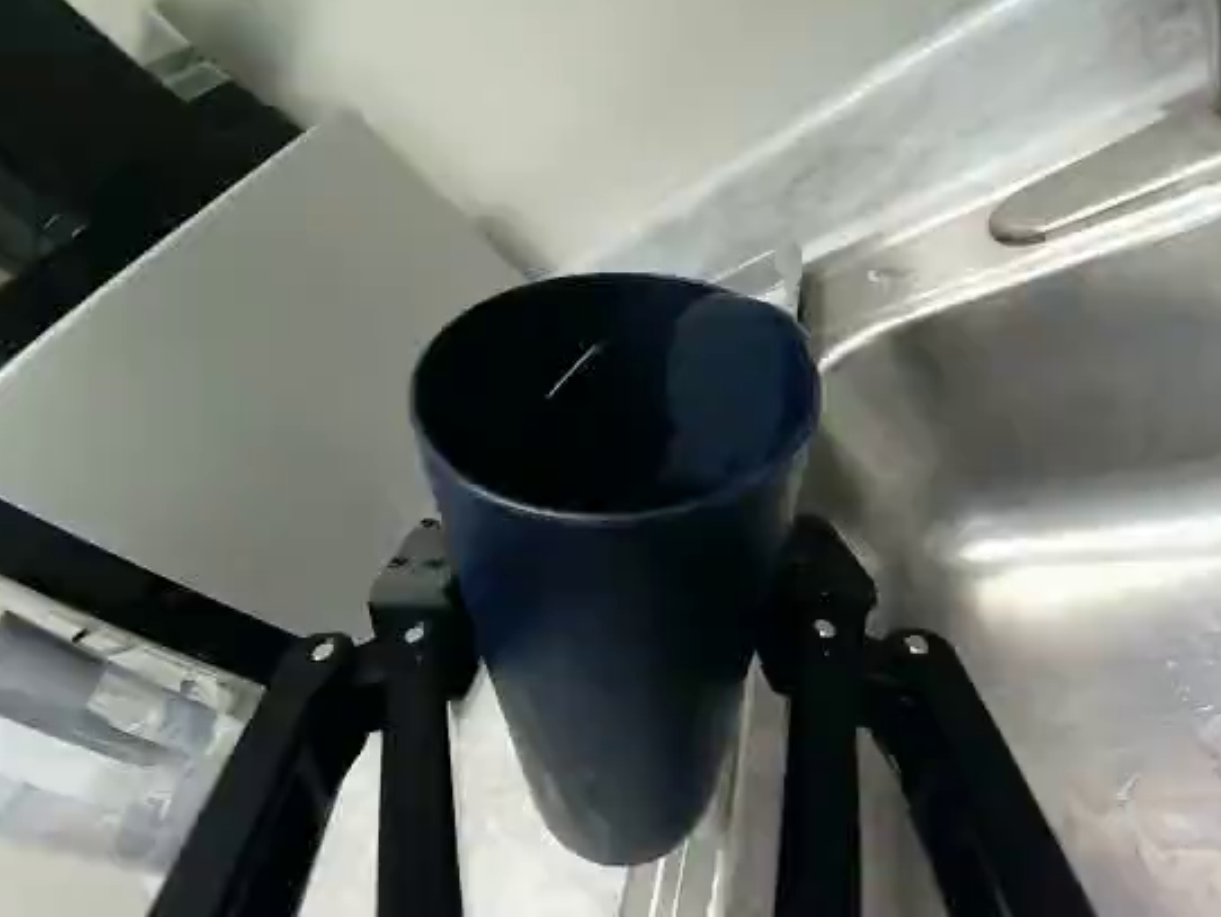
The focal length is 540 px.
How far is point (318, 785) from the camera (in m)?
0.108
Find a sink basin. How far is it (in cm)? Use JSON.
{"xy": [1062, 460], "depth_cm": 35.6}
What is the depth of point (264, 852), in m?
0.086
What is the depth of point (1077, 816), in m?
0.285
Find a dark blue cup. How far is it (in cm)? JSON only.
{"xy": [618, 422], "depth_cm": 16.9}
